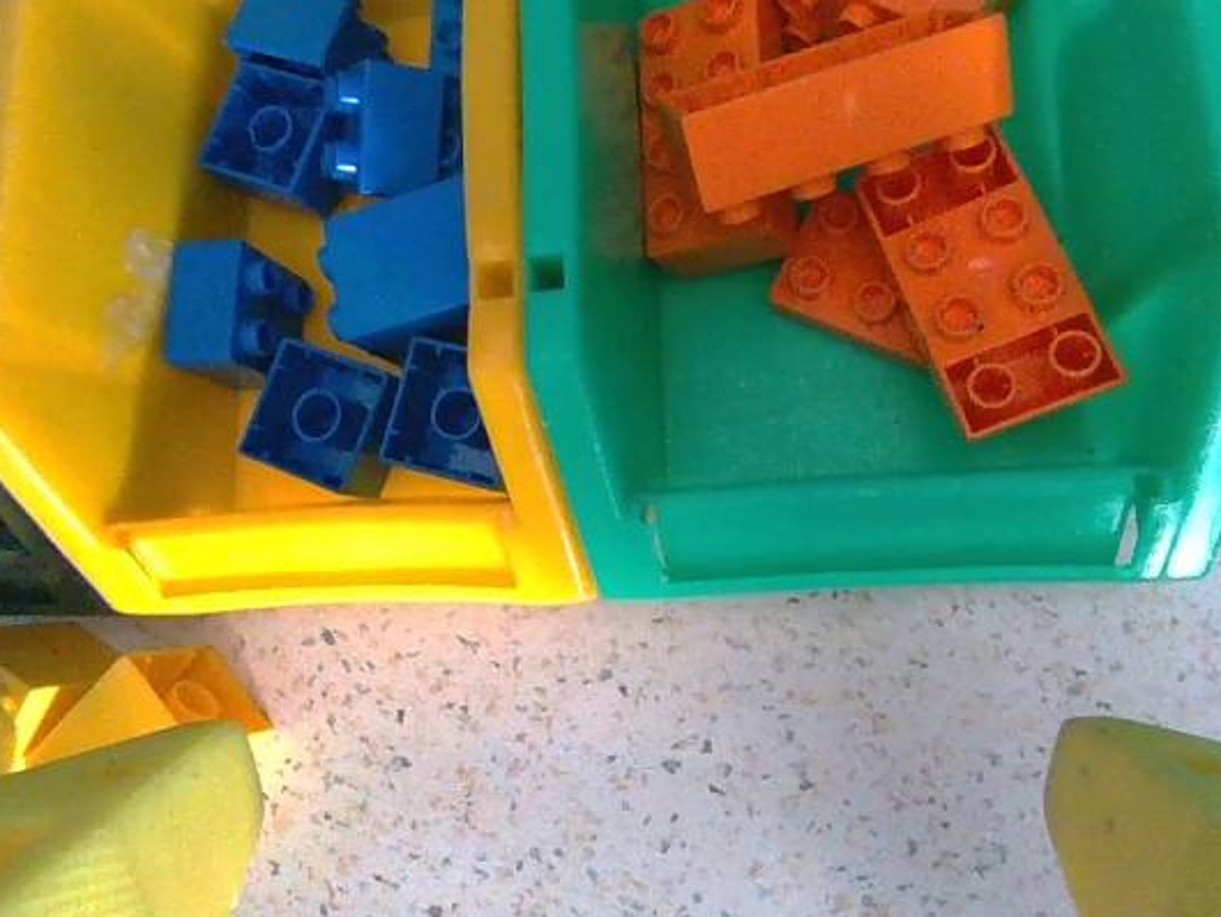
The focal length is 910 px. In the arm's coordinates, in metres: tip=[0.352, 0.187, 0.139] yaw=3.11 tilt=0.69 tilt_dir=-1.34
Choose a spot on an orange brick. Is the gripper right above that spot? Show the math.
Orange brick: at (1010, 330)
Where the gripper would land: (762, 685)
Gap right in the image ≈ 0.055 m
Gap up in the image ≈ 0.070 m
Image right, in the arm's axes = (cos(yaw), sin(yaw)) = (cos(3.11), sin(3.11)) = (-1.000, 0.032)
Image up, in the arm's axes = (-sin(yaw), cos(yaw)) = (-0.032, -1.000)
Move = gap right * image right + gap up * image up = 0.055 * (-1.000, 0.032) + 0.070 * (-0.032, -1.000) = (-0.057, -0.068) m
Target = tip + move = (0.352, 0.187) + (-0.057, -0.068) = (0.295, 0.119) m
Distance to move = sqrt((-0.057)^2 + (-0.068)^2) = 0.089 m
Lined up (within 0.02 m)? 0.089 >= 0.02, so no
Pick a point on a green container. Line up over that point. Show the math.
Green container: at (742, 452)
Where the gripper would land: (762, 685)
Gap right in the image ≈ -0.003 m
Gap up in the image ≈ 0.055 m
Image right, in the arm's axes = (cos(yaw), sin(yaw)) = (cos(3.11), sin(3.11)) = (-1.000, 0.032)
Image up, in the arm's axes = (-sin(yaw), cos(yaw)) = (-0.032, -1.000)
Move = gap right * image right + gap up * image up = -0.003 * (-1.000, 0.032) + 0.055 * (-0.032, -1.000) = (0.001, -0.055) m
Target = tip + move = (0.352, 0.187) + (0.001, -0.055) = (0.353, 0.132) m
Distance to move = sqrt(0.001^2 + (-0.055)^2) = 0.055 m
Already lined up (within 0.02 m)? 0.055 >= 0.02, so no
